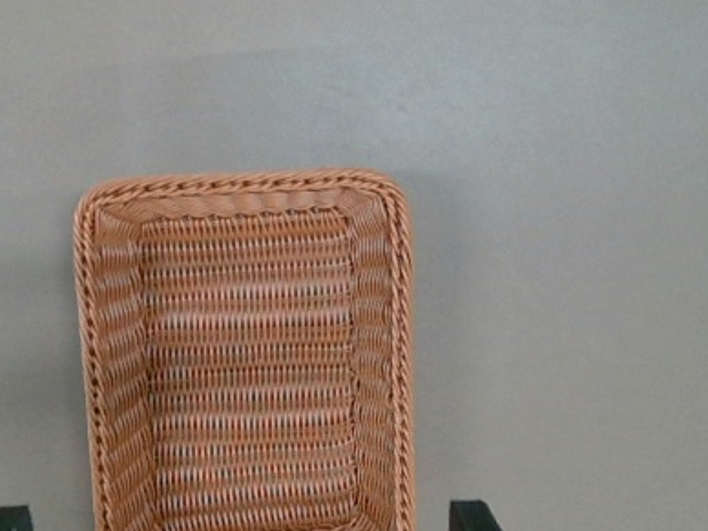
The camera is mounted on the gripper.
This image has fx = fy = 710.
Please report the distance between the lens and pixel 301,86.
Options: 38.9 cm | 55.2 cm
55.2 cm
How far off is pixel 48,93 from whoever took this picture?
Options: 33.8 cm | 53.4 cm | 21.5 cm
53.4 cm
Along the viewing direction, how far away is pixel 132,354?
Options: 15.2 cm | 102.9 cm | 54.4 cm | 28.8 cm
54.4 cm
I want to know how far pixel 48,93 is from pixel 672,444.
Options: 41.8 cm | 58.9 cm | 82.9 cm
58.9 cm
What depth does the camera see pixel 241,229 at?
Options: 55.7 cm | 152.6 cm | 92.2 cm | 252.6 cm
55.7 cm
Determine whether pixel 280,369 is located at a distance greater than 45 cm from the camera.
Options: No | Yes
Yes
